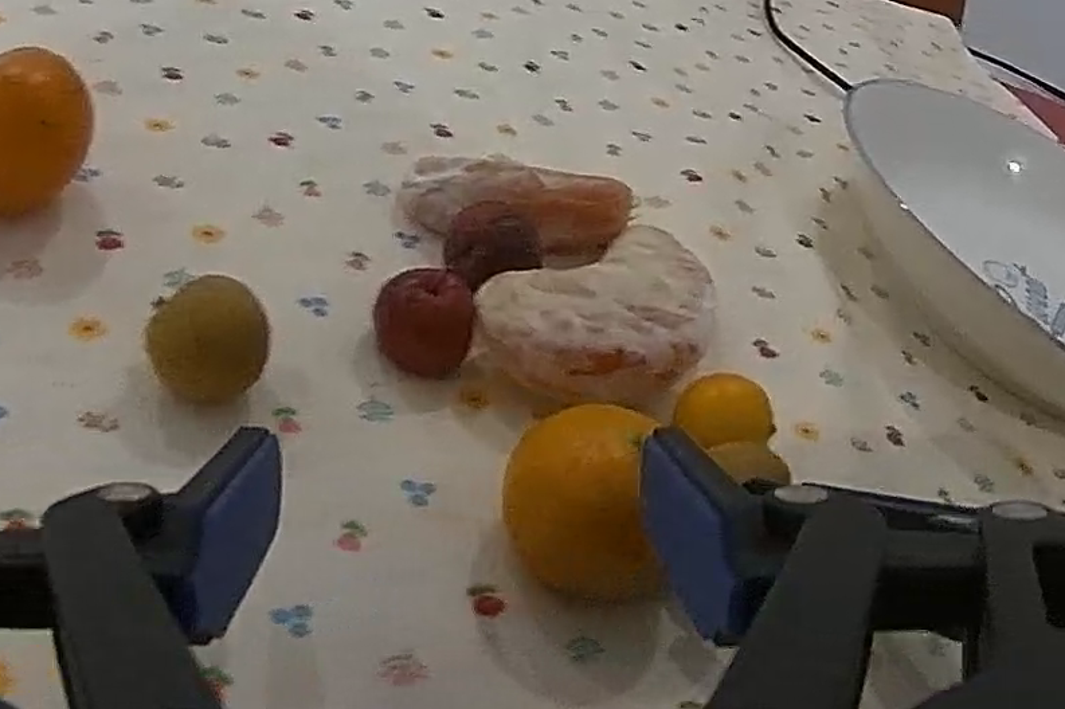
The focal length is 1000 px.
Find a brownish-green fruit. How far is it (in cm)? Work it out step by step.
Location: (204, 336)
Opposite edges: (160, 379), (259, 305)
Size in the image = sqrt((259 - 160)^2 + (379 - 305)^2) = 124 px
Real size: about 2.6 cm
Distance from the camera = focal length * real size / size in the image = 1000 * 2.6 / 124 = 21.0 cm
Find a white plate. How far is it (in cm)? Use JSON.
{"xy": [1017, 245], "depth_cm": 38.8}
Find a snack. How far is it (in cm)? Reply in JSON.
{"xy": [622, 324], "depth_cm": 23.2}
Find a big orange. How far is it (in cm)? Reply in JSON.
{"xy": [570, 500], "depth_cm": 17.6}
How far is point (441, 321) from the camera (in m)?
0.23
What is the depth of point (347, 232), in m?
0.27
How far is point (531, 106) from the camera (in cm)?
36.1
